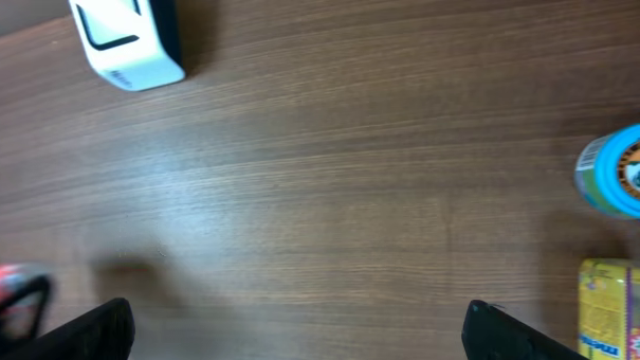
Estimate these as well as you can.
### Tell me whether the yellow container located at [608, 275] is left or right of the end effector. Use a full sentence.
To center on the yellow container, the arm must translate right.

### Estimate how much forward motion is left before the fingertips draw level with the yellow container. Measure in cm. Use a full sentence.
To be level with the yellow container, the gripper must still advance 12.6 cm.

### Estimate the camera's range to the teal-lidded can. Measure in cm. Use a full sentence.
The distance from the camera to the teal-lidded can is 25.8 cm.

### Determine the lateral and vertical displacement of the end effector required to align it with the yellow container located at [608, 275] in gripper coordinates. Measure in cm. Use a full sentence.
The gripper should go 22.2 cm to the right and 8.6 cm down.

